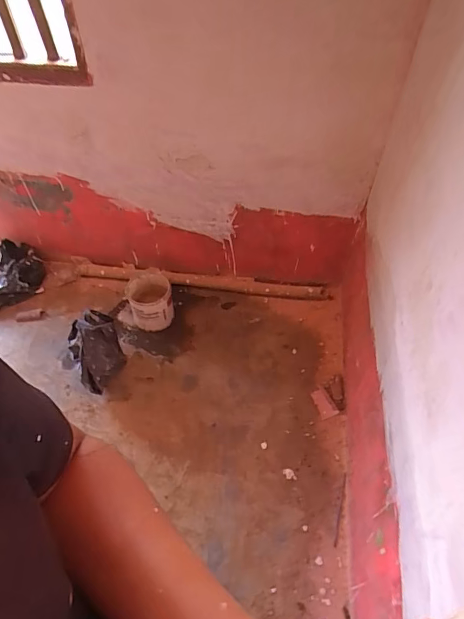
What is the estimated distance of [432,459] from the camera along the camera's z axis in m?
0.756

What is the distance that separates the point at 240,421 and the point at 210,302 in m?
0.534

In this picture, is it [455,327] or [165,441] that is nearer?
[455,327]

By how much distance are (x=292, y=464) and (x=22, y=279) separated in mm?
1332

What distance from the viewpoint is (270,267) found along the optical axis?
182.6 centimetres

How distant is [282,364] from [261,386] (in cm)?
13.5

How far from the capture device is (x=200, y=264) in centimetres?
184.1

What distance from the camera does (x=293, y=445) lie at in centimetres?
145.8

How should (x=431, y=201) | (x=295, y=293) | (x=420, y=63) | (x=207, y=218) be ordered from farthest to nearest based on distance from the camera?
(x=295, y=293)
(x=207, y=218)
(x=420, y=63)
(x=431, y=201)

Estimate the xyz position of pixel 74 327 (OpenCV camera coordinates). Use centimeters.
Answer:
(-55.8, 6.4, 147.2)

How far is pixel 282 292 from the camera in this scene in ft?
6.087

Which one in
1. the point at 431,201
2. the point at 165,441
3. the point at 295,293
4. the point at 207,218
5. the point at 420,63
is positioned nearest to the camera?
the point at 431,201

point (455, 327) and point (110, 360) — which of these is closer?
point (455, 327)

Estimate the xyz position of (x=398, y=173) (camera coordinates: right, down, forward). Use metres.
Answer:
(0.498, -0.407, 1.242)

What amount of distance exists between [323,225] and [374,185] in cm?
28.6

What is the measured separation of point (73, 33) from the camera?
3.636 feet

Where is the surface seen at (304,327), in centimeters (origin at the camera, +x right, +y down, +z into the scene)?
(31.1, 7.6, 178.9)

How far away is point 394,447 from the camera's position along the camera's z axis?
3.165 ft

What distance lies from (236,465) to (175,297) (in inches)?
30.20

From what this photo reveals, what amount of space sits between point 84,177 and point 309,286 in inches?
40.43

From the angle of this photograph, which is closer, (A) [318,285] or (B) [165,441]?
(B) [165,441]

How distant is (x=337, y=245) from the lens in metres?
1.716

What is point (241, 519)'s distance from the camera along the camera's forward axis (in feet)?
4.339
